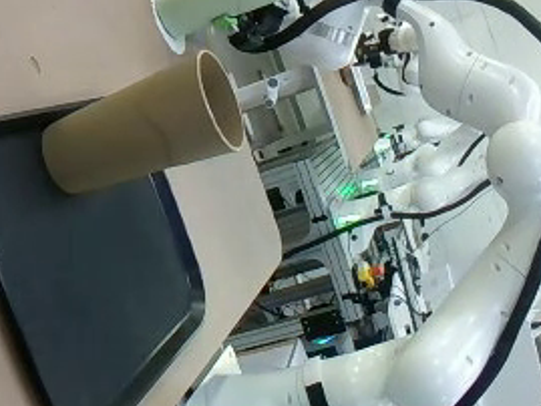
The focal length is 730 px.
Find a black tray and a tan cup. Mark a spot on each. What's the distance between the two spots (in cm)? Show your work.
Black tray: pixel (97, 274), depth ~ 64.1 cm
Tan cup: pixel (177, 117), depth ~ 54.9 cm
Offset in the image plane ~ 14.6 cm
Depth offset = 64.1 - 54.9 = 9.2 cm
Total distance = sqrt(offset in the image plane**2 + depth offset**2) = sqrt(14.6**2 + 9.2**2) = 17.3 cm
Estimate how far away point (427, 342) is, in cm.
96.5
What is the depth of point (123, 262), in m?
0.694
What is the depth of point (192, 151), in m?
0.563
